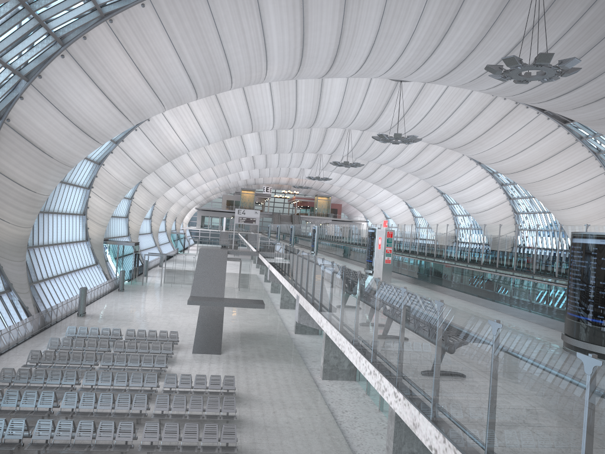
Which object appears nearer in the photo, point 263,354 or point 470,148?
point 263,354

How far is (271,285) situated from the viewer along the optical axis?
53.2 metres

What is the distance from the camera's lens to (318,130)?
62554 mm

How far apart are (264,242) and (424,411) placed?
22.5 m

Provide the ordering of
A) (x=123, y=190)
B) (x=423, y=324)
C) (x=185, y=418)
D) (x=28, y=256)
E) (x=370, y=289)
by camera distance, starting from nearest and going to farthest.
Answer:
(x=423, y=324) < (x=370, y=289) < (x=185, y=418) < (x=28, y=256) < (x=123, y=190)

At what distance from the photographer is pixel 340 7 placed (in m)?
25.7

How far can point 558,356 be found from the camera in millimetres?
2931

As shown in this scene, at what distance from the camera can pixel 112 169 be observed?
43.9 meters

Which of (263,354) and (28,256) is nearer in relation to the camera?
(263,354)

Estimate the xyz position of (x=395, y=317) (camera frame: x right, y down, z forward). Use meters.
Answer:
(1.02, 0.99, 5.74)

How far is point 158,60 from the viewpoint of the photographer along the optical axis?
25.9m

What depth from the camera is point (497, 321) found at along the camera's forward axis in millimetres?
3625

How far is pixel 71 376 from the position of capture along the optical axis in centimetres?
1913

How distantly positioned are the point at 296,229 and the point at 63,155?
37.7 meters

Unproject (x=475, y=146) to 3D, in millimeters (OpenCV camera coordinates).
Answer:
(16739, -7754, 50751)

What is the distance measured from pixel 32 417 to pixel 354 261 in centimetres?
1579

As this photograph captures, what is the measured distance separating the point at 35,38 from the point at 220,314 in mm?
16642

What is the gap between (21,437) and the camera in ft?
45.9

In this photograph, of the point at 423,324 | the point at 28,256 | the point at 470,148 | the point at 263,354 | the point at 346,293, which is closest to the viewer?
the point at 423,324

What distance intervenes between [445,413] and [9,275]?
29.2 m

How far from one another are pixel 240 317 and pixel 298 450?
73.1ft

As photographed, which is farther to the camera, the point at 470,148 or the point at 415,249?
the point at 470,148

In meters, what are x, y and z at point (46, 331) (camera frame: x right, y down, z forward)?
(-13.97, 5.69, 28.58)
